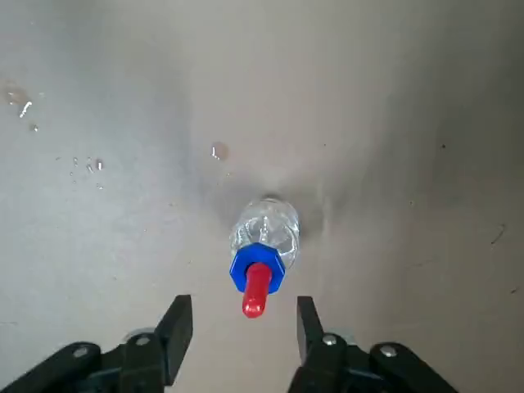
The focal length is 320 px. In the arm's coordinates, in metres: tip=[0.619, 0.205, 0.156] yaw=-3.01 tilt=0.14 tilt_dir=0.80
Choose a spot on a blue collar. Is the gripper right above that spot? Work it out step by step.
Blue collar: pixel (266, 253)
Where the gripper would land: (253, 282)
Gap right in the picture ≈ 0.004 m
Gap up in the picture ≈ 0.010 m
Picture right, in the arm's axes = (cos(yaw), sin(yaw)) = (cos(-3.01), sin(-3.01)) = (-0.991, -0.131)
Picture up, in the arm's axes = (-sin(yaw), cos(yaw)) = (0.131, -0.991)
Move = gap right * picture right + gap up * picture up = 0.004 * (-0.991, -0.131) + 0.010 * (0.131, -0.991) = (-0.003, -0.010) m
New position = tip + move = (0.619, 0.205) + (-0.003, -0.010) = (0.616, 0.195) m
Distance to move = sqrt((-0.003)^2 + (-0.010)^2) = 0.010 m
Lined up (within 0.02 m)? 0.010 < 0.02, so yes
